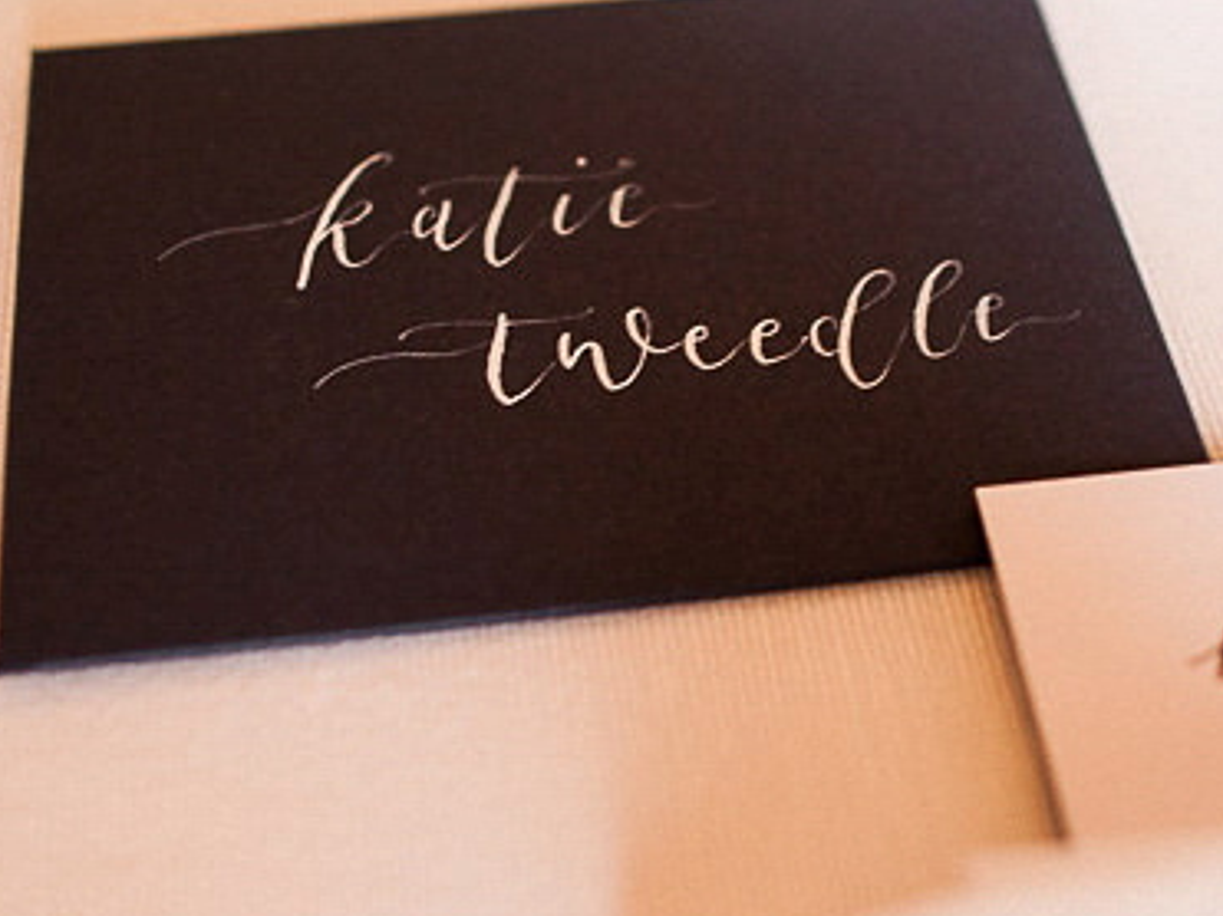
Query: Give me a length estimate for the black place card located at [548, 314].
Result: 111 mm
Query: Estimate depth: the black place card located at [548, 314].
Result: 203 mm
